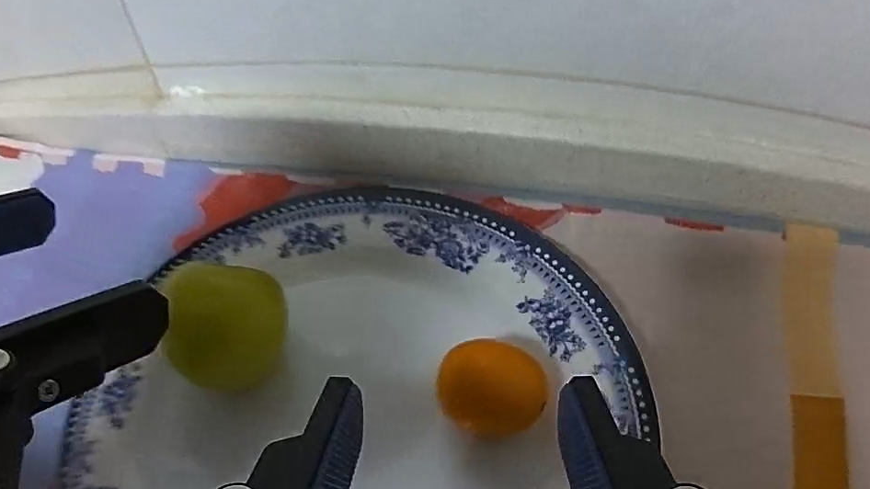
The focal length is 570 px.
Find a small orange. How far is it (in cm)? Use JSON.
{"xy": [489, 384], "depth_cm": 17.1}
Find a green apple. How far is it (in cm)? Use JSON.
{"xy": [229, 313], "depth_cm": 17.5}
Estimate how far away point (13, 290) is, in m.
0.24
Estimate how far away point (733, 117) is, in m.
0.20
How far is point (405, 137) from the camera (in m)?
0.23
